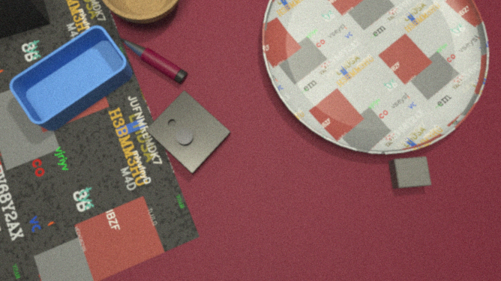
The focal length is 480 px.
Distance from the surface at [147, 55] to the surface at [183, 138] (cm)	10.6 cm
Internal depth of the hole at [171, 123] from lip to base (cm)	1.0 cm
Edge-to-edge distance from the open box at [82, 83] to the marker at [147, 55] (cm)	0.9 cm
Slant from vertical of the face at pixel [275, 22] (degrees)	67 deg
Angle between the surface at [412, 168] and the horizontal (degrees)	0 deg
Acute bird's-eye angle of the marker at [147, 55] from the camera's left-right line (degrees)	32 deg
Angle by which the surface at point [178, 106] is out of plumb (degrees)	90 deg
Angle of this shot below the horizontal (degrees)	80 deg
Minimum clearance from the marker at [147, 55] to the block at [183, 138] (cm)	1.1 cm
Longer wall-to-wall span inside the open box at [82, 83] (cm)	10.9 cm
